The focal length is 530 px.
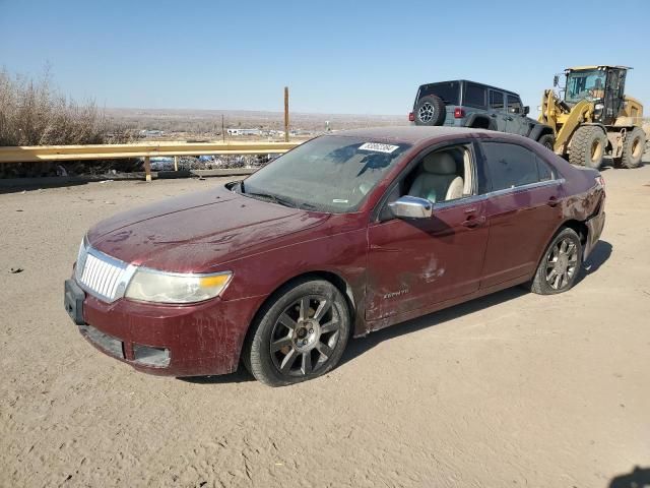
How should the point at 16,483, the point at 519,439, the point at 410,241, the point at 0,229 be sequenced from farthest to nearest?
the point at 0,229 → the point at 410,241 → the point at 519,439 → the point at 16,483

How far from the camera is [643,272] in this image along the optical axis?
5.96 metres

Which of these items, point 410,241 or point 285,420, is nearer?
point 285,420

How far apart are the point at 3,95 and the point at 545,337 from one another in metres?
12.1

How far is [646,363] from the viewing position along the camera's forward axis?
3.84 meters

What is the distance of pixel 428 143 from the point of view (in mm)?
4082

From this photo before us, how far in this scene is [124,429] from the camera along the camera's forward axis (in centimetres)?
288

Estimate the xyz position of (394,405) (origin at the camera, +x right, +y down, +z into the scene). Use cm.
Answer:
(42, 98, 321)

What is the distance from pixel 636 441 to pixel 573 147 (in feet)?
49.1

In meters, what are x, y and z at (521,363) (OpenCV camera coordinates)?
(1.40, 0.85, 3.78)

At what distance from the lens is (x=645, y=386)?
3.51 meters

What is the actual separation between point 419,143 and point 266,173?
54.8 inches

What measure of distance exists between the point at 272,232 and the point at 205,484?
146 centimetres

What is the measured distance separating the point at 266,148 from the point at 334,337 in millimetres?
10708

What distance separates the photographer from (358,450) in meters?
2.78

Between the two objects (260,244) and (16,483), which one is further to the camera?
(260,244)

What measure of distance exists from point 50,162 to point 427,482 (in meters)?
11.2

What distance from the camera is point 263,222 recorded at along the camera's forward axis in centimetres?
346

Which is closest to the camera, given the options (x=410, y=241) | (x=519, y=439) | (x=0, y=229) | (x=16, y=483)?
(x=16, y=483)

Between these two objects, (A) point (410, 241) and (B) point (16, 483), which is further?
(A) point (410, 241)

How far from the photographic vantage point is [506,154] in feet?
15.2

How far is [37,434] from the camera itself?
2.82m

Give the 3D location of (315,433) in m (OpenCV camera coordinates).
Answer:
(-0.05, 1.04, 2.92)
